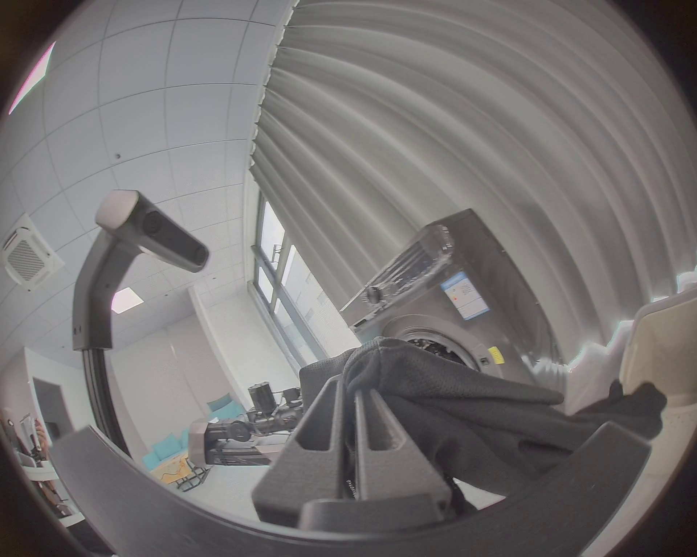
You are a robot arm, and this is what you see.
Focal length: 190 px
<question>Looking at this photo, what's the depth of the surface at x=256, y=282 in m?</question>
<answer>4.01</answer>
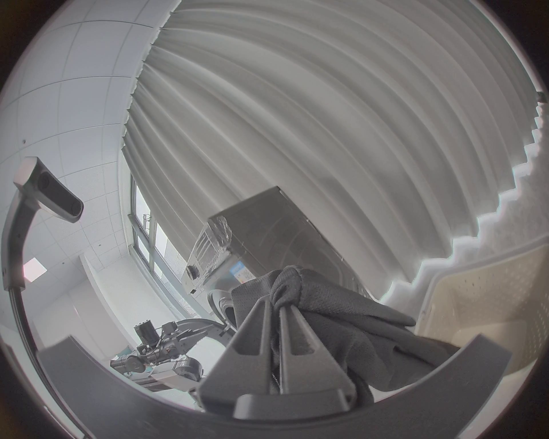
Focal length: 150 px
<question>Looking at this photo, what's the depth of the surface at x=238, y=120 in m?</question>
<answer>0.67</answer>
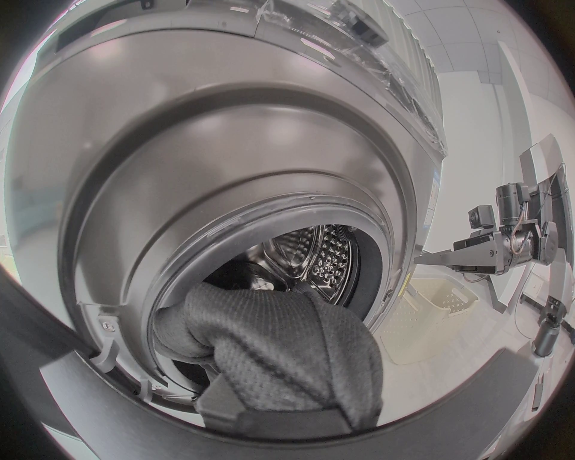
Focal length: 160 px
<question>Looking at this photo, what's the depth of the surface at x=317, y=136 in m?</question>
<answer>0.10</answer>
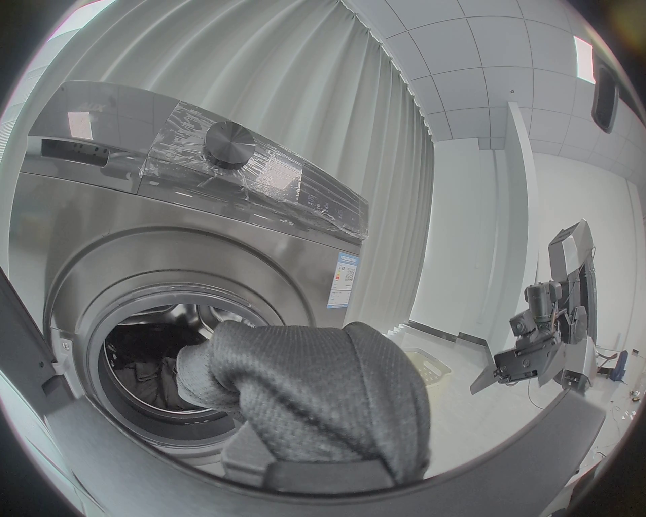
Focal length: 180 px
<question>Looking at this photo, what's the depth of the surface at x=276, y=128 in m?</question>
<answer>0.62</answer>
